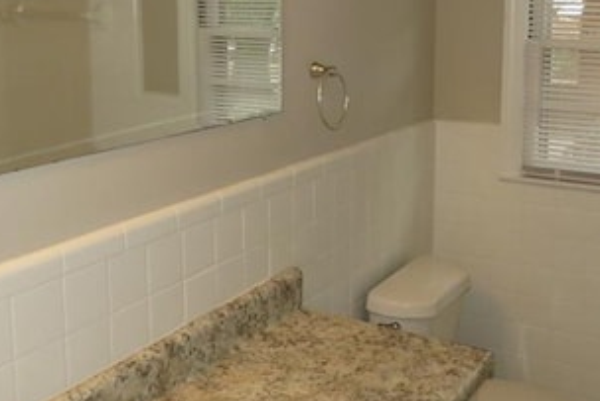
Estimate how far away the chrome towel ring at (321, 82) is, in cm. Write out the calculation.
Opposite edges: (321, 62), (335, 131)
Physical span ≈ 19.9 cm
Span in pixels = √((335 - 321)² + (131 - 62)²) = 70 px
Focal length ≈ 800 px
Depth = focal length · physical span / span in pixels = 800 · 19.9 / 70 = 227.4 cm
